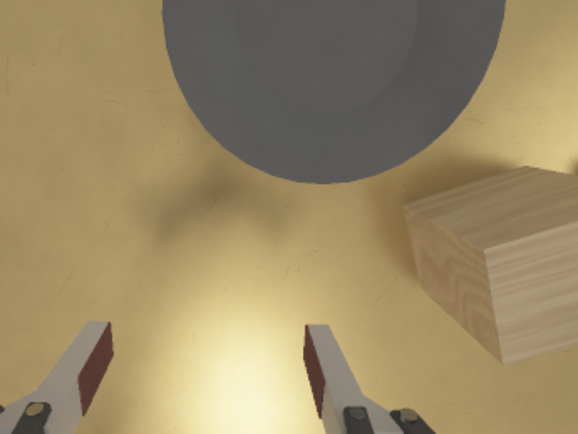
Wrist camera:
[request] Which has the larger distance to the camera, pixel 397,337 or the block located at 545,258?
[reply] pixel 397,337
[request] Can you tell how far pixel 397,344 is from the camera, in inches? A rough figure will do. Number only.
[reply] 10
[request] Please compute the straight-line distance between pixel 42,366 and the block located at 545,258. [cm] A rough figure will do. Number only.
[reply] 28
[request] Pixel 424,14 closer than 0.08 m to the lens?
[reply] No
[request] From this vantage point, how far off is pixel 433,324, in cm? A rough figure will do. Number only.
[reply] 26
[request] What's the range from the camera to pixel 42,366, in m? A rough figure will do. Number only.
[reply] 0.22
